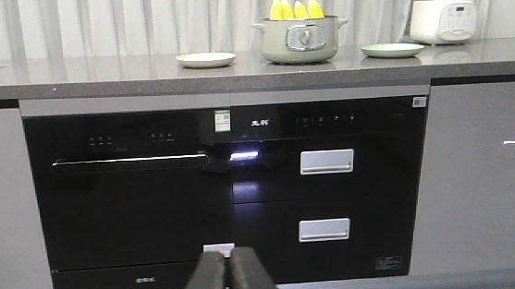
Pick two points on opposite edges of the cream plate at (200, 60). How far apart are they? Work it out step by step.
Actual size ≈ 17.9 cm
Edge pixels: (177, 60), (233, 60)
Size in the image = 233 - 177 = 56 px
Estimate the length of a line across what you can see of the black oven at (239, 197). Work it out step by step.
Actual size ≈ 116.9 cm
Edge pixels: (40, 208), (417, 188)
Size in the image = √((417 - 40)² + (208 - 188)²) = 378 px
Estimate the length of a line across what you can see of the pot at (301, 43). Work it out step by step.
Actual size ≈ 12.8 cm
Edge pixels: (300, 19), (302, 63)
Size in the image = √((302 - 300)² + (63 - 19)²) = 44 px
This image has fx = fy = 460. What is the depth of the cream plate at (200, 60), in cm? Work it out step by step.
Depth = focal length · actual size / size in the image = 460 · 17.9 / 56 = 147.0 cm
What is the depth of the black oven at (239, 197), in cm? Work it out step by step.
Depth = focal length · actual size / size in the image = 460 · 116.9 / 378 = 142.3 cm
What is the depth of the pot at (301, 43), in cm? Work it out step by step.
Depth = focal length · actual size / size in the image = 460 · 12.8 / 44 = 133.8 cm
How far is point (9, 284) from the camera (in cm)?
146.7
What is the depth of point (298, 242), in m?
1.509
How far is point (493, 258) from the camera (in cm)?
158.2
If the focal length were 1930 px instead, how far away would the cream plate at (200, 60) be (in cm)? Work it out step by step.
Depth = focal length · actual size / size in the image = 1930 · 17.9 / 56 = 616.9 cm
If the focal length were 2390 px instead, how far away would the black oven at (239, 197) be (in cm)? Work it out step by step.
Depth = focal length · actual size / size in the image = 2390 · 116.9 / 378 = 739.1 cm
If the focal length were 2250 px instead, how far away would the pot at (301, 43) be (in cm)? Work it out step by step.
Depth = focal length · actual size / size in the image = 2250 · 12.8 / 44 = 654.5 cm
